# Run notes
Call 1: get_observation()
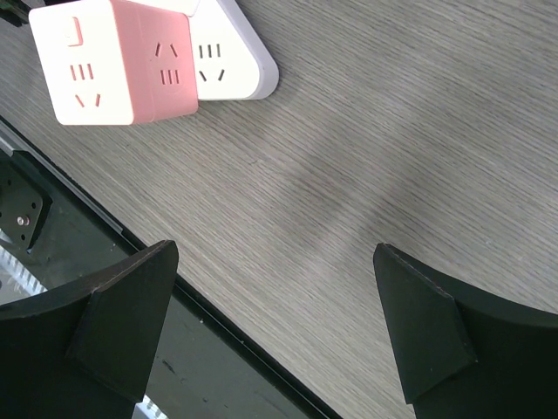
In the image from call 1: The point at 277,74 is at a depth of 22.5 cm.
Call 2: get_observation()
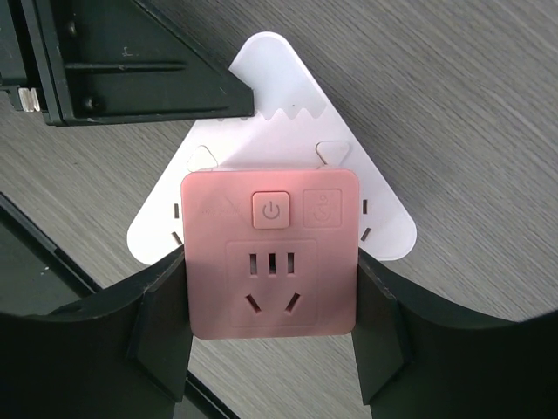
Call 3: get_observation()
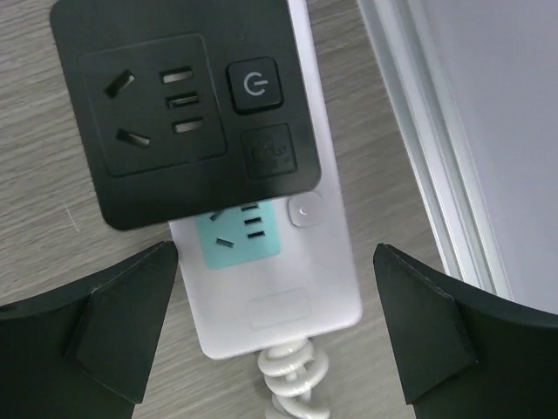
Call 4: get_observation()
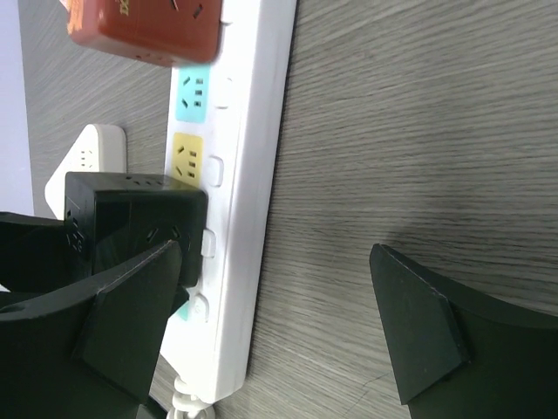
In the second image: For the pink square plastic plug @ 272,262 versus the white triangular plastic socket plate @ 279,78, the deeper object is the white triangular plastic socket plate.
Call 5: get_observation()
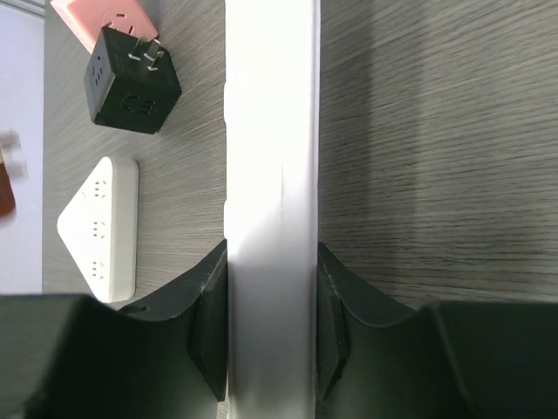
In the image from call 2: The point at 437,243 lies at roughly 21.4 cm from the camera.
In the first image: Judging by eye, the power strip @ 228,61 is 20.7 cm from the camera.
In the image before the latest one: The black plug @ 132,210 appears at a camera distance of 16.7 cm.
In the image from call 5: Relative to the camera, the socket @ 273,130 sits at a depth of 10.5 cm.
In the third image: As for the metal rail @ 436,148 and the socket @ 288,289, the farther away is the metal rail.
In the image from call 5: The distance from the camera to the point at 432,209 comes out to 14.6 cm.
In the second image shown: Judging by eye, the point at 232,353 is 25.5 cm from the camera.
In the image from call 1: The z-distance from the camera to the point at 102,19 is 15.8 cm.
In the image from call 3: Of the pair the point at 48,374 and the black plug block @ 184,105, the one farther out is the black plug block @ 184,105.
